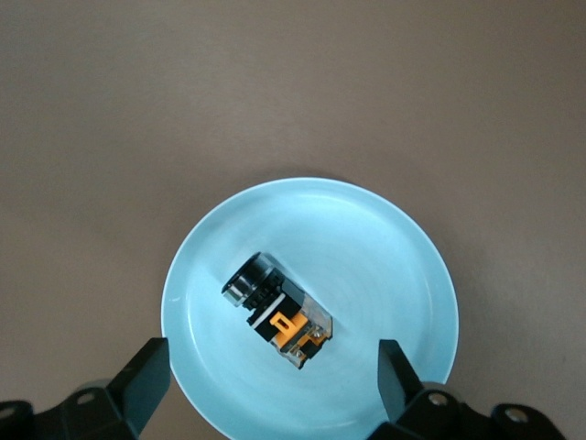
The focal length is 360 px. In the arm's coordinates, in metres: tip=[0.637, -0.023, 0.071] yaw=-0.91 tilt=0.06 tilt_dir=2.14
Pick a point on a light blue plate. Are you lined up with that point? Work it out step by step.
Light blue plate: at (346, 245)
Going straight down, the gripper lands at: (282, 324)
Error right in the image ≈ 0.039 m
Error up in the image ≈ 0.042 m
Image right, in the arm's axes = (cos(yaw), sin(yaw)) = (cos(-0.91), sin(-0.91)) = (0.614, -0.790)
Image up, in the arm's axes = (-sin(yaw), cos(yaw)) = (0.790, 0.614)
Move = error right × image right + error up × image up = 0.039 × (0.614, -0.790) + 0.042 × (0.790, 0.614) = (0.057, -0.005) m
Target = tip + move = (0.637, -0.023) + (0.057, -0.005) = (0.694, -0.028) m
Distance to move = √(0.057² + (-0.005)²) = 0.057 m
Lined up (within 0.02 m)? 0.057 ≥ 0.02, so no
